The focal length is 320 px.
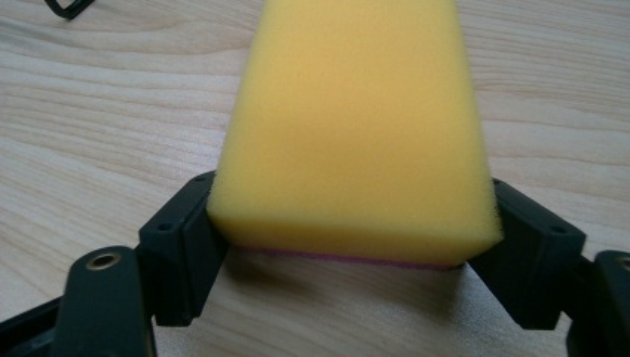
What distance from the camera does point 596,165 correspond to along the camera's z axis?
11.9cm

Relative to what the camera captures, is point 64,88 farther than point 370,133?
Yes

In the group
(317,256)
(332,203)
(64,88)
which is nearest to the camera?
(332,203)

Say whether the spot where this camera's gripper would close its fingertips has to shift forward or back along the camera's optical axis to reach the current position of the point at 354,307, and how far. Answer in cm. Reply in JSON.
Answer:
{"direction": "back", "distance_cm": 1.8}

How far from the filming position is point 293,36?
0.09 meters

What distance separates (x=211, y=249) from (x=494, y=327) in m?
0.08

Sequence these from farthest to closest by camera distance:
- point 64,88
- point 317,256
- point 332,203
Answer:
point 64,88, point 317,256, point 332,203

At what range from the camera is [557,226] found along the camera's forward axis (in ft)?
0.21

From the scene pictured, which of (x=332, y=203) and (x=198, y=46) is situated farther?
(x=198, y=46)

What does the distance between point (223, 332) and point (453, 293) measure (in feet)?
0.22

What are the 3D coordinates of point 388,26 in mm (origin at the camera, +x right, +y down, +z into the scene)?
(22, -45, 95)

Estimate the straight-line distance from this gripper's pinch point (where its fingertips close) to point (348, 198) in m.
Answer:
0.04

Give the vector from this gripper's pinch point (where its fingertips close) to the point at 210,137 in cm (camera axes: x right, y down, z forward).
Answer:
(-4.8, -2.2, 1.0)

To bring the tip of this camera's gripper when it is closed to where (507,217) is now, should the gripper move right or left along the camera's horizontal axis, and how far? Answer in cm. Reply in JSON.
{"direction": "right", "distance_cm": 3.4}

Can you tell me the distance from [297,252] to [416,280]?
37mm

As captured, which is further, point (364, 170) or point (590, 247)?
point (590, 247)

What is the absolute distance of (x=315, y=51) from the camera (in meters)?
0.09

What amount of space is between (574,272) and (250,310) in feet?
0.26

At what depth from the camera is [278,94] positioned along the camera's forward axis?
0.08 m

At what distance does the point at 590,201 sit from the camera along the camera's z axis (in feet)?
0.37

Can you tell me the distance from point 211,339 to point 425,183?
72mm

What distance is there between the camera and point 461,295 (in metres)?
0.10

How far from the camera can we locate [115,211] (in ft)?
0.35

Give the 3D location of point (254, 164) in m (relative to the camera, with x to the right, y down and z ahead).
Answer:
(-0.014, -0.003, 0.075)

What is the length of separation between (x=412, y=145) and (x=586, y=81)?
0.390 feet

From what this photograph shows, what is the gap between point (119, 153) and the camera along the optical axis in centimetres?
11.9

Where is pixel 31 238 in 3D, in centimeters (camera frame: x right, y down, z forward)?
(-9.1, 2.0, 10.4)
